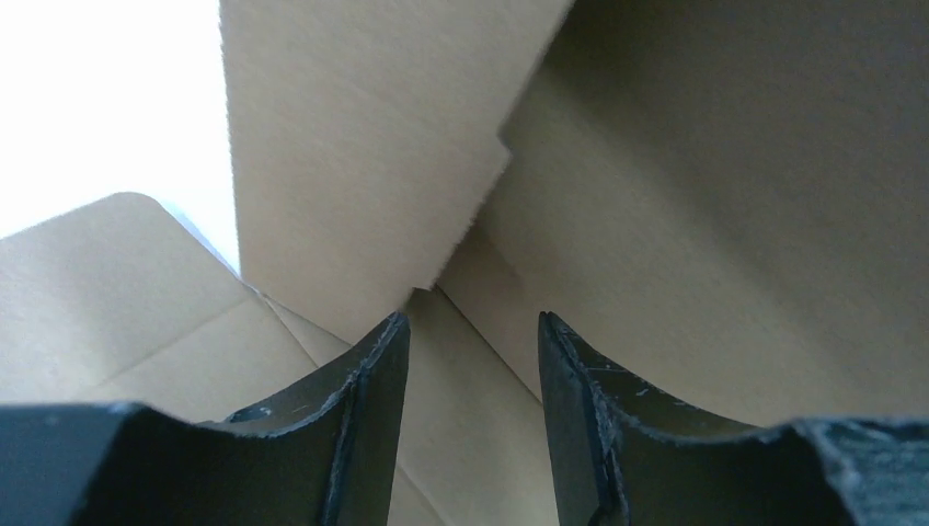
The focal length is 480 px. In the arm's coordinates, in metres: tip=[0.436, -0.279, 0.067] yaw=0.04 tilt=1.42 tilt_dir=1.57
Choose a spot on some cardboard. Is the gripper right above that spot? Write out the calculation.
Cardboard: at (333, 178)
Spot straight below the gripper: (439, 374)
Error right in the picture ≈ -0.046 m
Error up in the picture ≈ 0.020 m
Picture right, in the arm's axes = (cos(yaw), sin(yaw)) = (cos(0.04), sin(0.04)) = (0.999, 0.040)
Picture up, in the arm's axes = (-sin(yaw), cos(yaw)) = (-0.040, 0.999)
Move = error right × picture right + error up × picture up = -0.046 × (0.999, 0.040) + 0.020 × (-0.040, 0.999) = (-0.047, 0.018) m
New position = tip + move = (0.436, -0.279) + (-0.047, 0.018) = (0.389, -0.261) m
Distance to move = √((-0.047)² + 0.018²) = 0.050 m
Lined up (within 0.02 m)? 0.050 ≥ 0.02, so no
